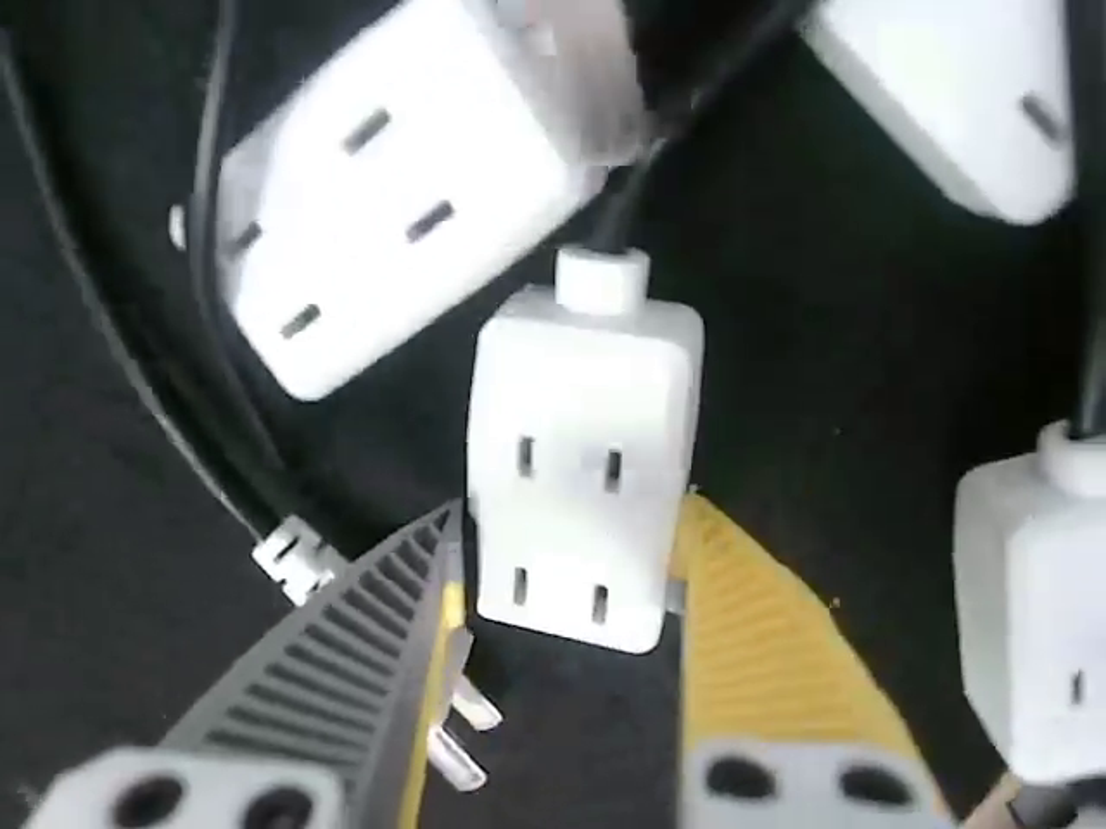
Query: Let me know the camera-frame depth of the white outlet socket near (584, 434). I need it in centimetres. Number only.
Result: 10.5
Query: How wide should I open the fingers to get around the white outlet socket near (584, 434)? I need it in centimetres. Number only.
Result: 3.1
